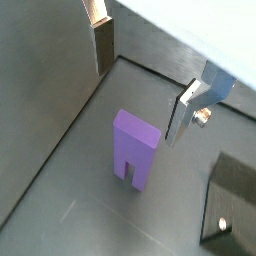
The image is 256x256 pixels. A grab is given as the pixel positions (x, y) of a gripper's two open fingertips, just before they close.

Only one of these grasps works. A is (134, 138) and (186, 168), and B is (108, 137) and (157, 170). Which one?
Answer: B

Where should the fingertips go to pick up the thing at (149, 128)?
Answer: [[109, 132], [161, 161]]

